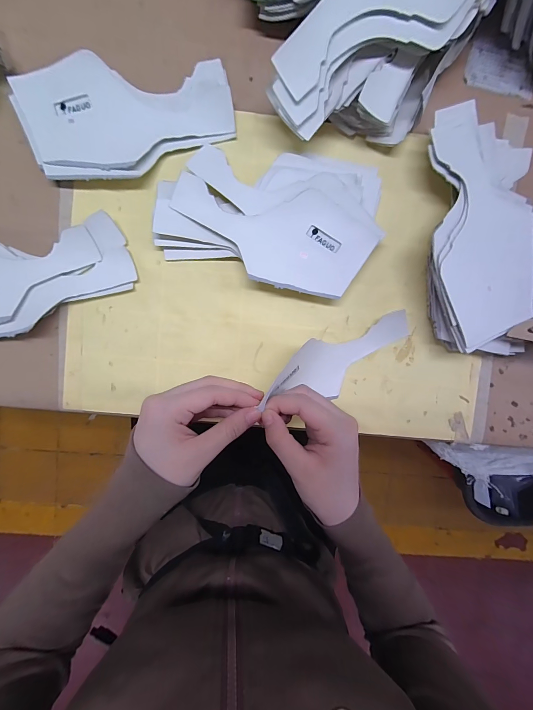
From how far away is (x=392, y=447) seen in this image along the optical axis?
1.146 metres

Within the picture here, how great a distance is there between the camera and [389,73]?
0.875 feet

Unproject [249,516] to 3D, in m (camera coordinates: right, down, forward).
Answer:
(-0.021, 0.213, 0.407)

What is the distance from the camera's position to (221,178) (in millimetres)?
298

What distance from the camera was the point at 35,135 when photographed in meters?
0.298

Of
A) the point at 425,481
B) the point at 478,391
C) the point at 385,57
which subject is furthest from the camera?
the point at 425,481

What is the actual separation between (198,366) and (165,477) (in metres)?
0.128

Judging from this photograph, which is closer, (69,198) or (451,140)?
(451,140)

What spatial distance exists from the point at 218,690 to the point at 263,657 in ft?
0.125

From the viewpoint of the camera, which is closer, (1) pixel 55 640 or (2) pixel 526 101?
(1) pixel 55 640

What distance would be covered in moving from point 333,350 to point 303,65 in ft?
0.799

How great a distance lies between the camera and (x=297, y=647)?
23.0 centimetres

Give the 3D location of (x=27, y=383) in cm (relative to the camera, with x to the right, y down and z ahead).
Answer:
(-24.9, 3.0, 32.6)

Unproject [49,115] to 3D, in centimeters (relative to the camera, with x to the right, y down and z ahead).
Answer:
(-20.3, -22.4, 29.3)

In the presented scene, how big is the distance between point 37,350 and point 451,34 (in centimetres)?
47.0

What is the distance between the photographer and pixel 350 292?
32.7 cm

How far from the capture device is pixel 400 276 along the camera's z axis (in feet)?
1.065

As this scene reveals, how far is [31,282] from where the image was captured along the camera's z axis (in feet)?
1.017

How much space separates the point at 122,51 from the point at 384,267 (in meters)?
0.333

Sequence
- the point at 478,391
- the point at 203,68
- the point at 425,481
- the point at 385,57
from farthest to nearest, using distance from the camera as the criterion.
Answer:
1. the point at 425,481
2. the point at 478,391
3. the point at 203,68
4. the point at 385,57

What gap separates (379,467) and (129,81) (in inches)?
48.99

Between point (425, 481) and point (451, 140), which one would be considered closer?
point (451, 140)

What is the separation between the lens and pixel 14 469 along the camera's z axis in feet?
3.464
